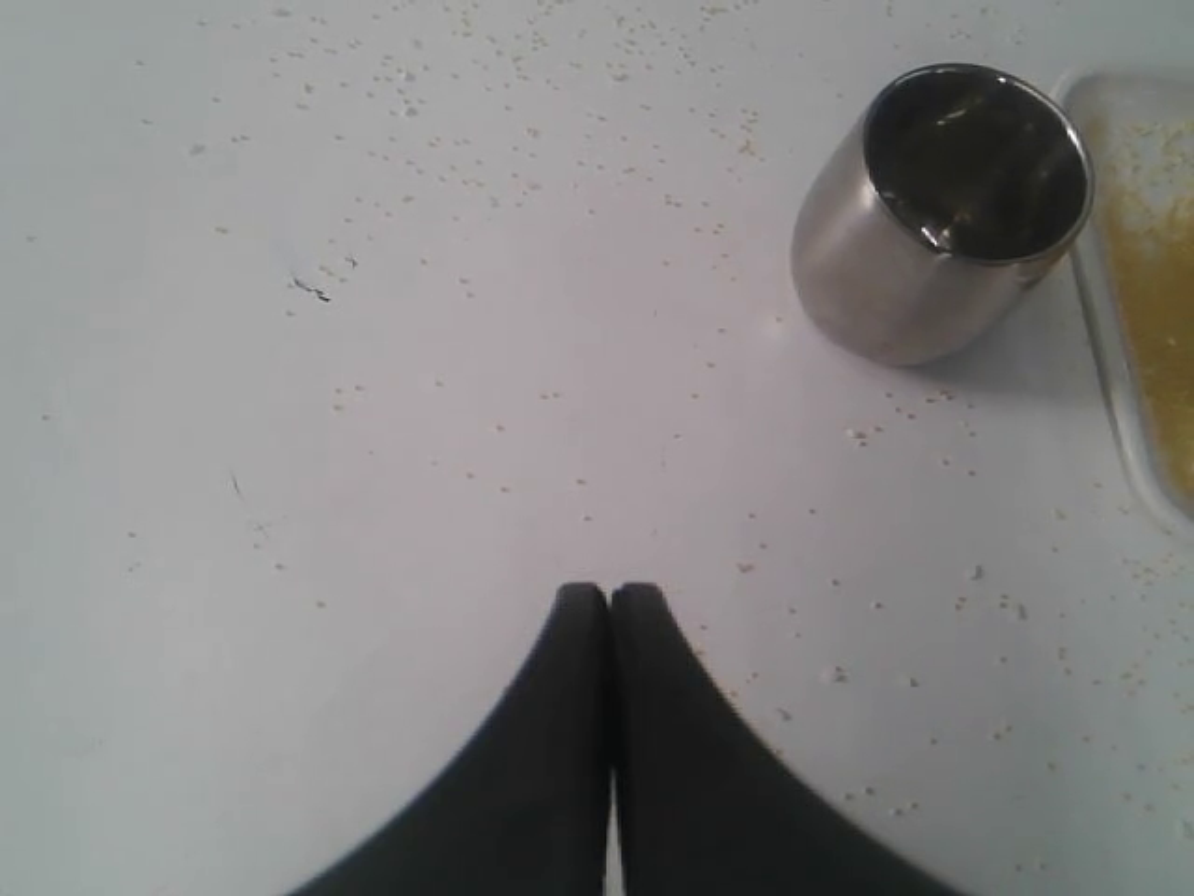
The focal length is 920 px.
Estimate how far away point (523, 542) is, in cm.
27.6
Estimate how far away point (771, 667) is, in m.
0.27
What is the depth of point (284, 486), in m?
0.28
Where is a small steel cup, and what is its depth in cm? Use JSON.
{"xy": [956, 195], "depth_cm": 29.5}
